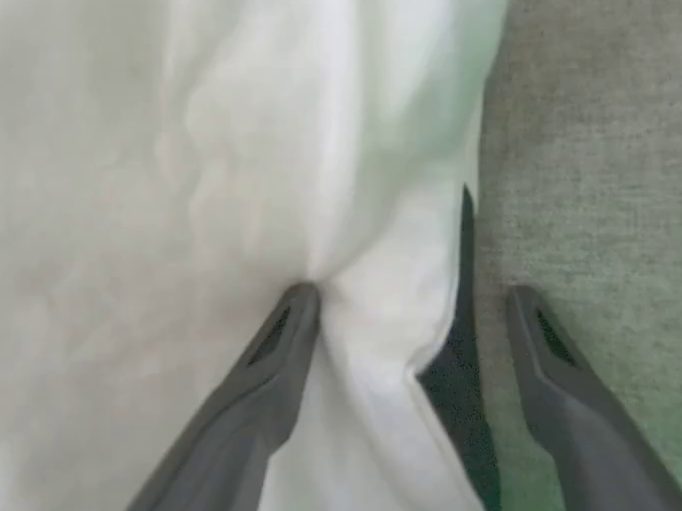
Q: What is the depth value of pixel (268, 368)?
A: Around 8.6 cm.
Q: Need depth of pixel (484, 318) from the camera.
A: Estimated at 9.5 cm.
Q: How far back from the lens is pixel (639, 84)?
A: 8.4 cm, roughly.
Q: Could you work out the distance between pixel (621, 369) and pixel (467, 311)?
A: Straight line: 3.0 cm.
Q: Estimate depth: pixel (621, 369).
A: About 8.3 cm.
